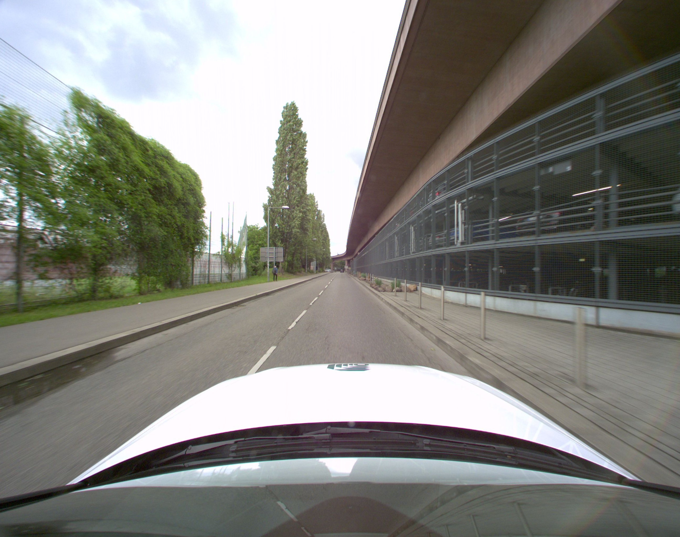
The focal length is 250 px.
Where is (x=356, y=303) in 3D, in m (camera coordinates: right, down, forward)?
(0.52, 1.62, 11.43)

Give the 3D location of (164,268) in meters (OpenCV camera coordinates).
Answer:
(-10.36, 0.11, 14.66)

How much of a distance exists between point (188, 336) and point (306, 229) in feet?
124

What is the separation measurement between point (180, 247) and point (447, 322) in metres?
15.7

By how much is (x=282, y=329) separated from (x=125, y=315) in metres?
5.09

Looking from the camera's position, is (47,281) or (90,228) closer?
(47,281)

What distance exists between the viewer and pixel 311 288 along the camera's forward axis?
67.9ft

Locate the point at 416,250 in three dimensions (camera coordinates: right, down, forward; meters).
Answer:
(4.59, -1.03, 16.29)

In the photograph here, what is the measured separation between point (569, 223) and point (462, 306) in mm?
4511

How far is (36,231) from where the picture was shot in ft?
26.7

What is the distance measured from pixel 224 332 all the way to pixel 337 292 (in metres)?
10.9

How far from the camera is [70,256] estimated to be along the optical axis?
9.07 metres

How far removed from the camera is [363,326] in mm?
6888

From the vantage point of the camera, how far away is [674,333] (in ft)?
18.9

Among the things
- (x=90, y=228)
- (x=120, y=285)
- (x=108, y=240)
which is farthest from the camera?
(x=120, y=285)

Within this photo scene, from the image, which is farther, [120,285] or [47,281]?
[120,285]

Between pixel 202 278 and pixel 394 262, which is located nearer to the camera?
pixel 202 278

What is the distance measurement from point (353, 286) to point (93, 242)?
16.2 meters

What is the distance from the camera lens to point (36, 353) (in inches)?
171

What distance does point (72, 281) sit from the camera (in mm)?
9487

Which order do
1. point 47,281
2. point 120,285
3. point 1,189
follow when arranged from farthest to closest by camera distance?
point 120,285 → point 47,281 → point 1,189

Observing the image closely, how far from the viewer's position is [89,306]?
9.11 m

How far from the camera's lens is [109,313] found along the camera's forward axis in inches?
313
